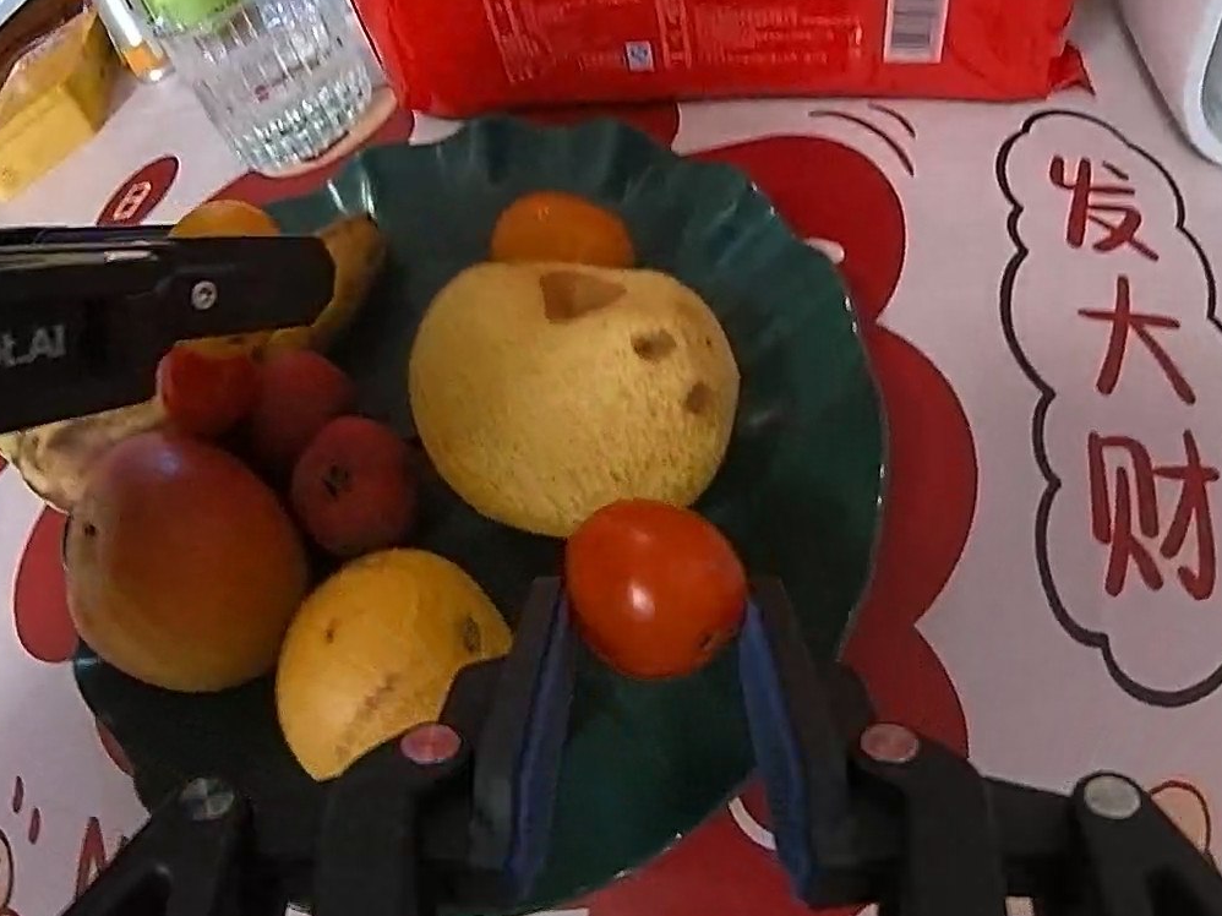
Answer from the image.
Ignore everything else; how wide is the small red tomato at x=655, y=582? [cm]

About 2.7 centimeters.

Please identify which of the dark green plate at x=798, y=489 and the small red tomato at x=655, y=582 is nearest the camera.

The small red tomato.

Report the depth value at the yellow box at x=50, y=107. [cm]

About 33.9 centimeters.

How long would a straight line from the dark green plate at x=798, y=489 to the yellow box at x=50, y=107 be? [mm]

About 506 millimeters.

